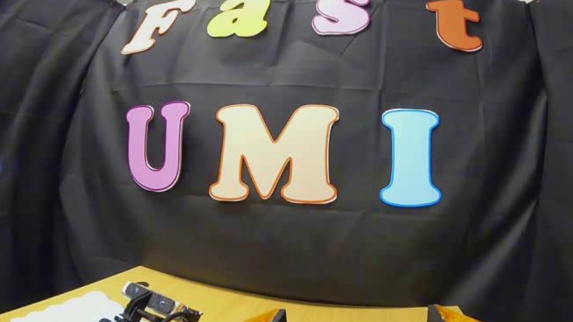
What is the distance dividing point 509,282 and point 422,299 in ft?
1.056

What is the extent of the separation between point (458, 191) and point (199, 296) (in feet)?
2.783

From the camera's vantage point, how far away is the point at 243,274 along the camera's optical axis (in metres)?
0.782

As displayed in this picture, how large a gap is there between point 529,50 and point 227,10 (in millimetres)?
1127

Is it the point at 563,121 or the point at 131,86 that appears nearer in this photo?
the point at 563,121

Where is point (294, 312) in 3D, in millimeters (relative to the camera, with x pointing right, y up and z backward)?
(-2, -473, -679)

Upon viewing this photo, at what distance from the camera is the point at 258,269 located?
2.536ft

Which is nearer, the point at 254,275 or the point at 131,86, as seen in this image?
the point at 254,275

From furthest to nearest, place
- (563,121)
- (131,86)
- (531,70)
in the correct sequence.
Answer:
(131,86), (531,70), (563,121)

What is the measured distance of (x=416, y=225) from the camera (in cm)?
69.2

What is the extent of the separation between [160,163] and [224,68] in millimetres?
390

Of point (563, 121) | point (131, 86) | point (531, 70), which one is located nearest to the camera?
point (563, 121)

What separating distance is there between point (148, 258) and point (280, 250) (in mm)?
504

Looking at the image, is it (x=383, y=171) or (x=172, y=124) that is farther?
(x=172, y=124)

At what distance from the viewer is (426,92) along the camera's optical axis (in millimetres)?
735

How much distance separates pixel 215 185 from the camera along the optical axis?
0.806 m

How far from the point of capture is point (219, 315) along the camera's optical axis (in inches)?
25.28

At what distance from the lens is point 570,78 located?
0.498m

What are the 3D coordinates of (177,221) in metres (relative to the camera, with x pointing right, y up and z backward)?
(-0.355, -0.203, -0.824)

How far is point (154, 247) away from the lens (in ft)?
2.777

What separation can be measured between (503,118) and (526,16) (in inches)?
23.10

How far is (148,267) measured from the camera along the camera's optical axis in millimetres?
865

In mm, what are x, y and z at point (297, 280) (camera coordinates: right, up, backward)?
(18, -389, -748)
